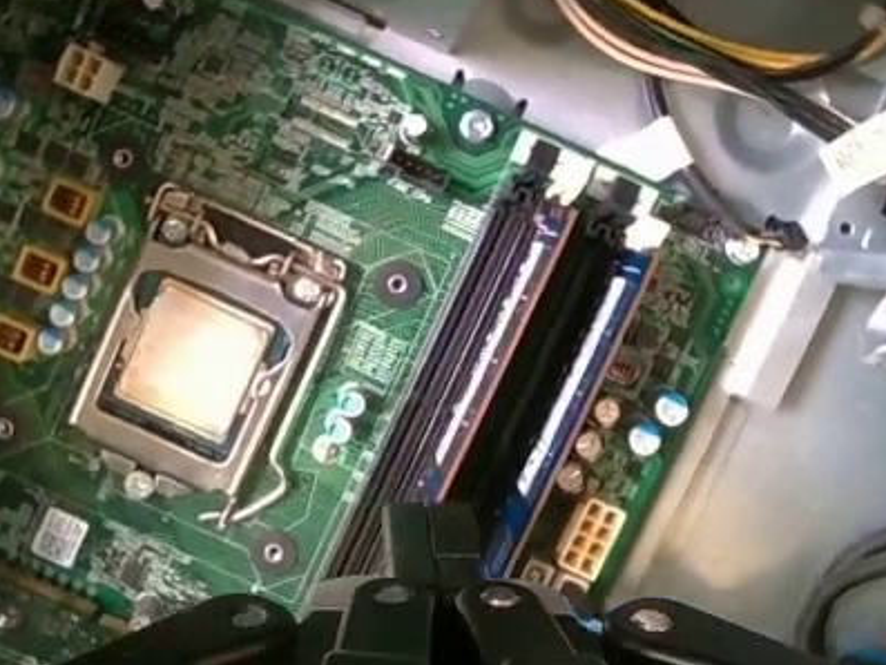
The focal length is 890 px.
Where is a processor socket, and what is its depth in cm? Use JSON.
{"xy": [228, 311], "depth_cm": 21.7}
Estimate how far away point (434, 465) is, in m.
0.209
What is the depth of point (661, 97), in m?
0.220
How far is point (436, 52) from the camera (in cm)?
22.6
